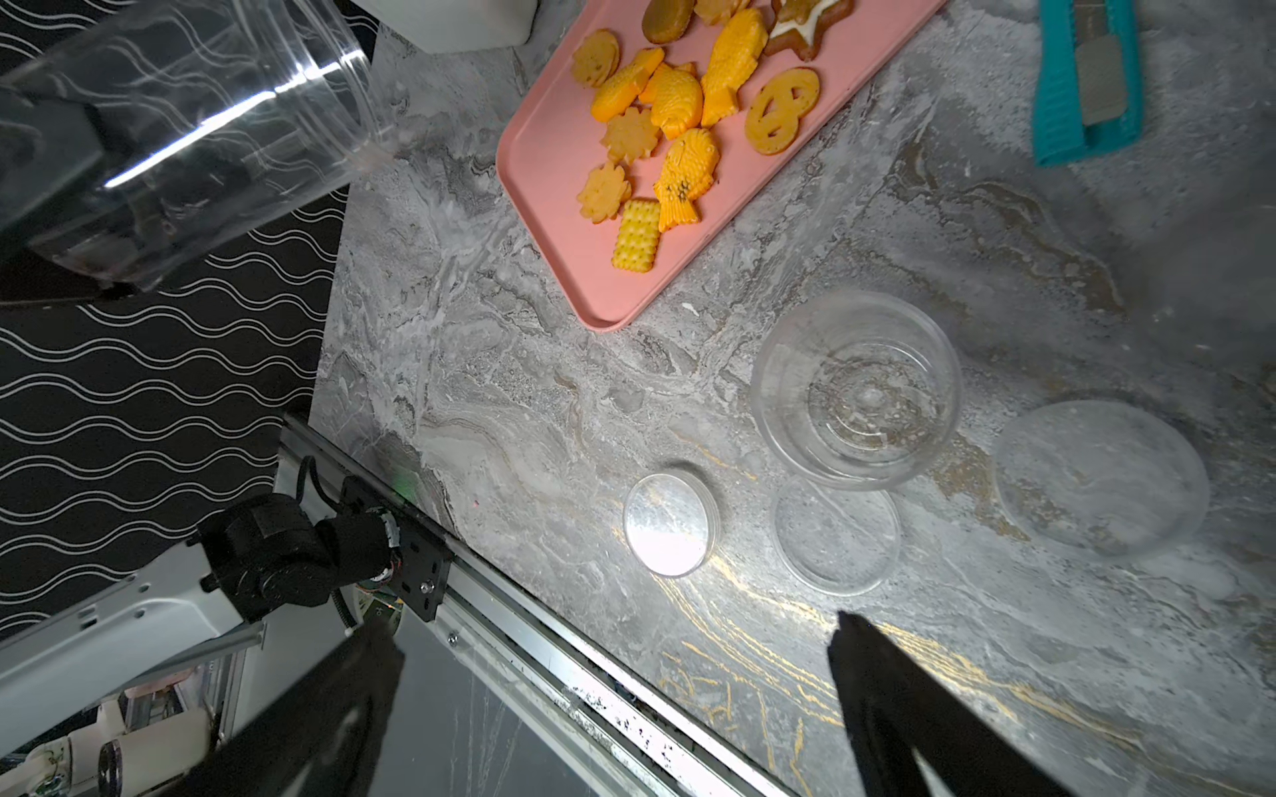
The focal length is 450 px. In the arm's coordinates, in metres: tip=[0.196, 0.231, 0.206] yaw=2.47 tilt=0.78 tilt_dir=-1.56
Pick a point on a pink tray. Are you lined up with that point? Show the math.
Pink tray: pixel (551, 151)
Spot straight below the gripper: (802, 518)
Error right in the picture ≈ -0.189 m
Error up in the picture ≈ 0.273 m
Picture right, in the arm's axes = (cos(yaw), sin(yaw)) = (cos(2.47), sin(2.47)) = (-0.783, 0.622)
Picture up, in the arm's axes = (-sin(yaw), cos(yaw)) = (-0.622, -0.783)
Move = error right × picture right + error up × picture up = -0.189 × (-0.783, 0.622) + 0.273 × (-0.622, -0.783) = (-0.022, -0.331) m
Target = tip + move = (0.196, 0.231) + (-0.022, -0.331) = (0.174, -0.100) m
Length of the move = √((-0.022)² + (-0.331)²) = 0.332 m
Lined up (within 0.02 m)? 0.332 ≥ 0.02, so no
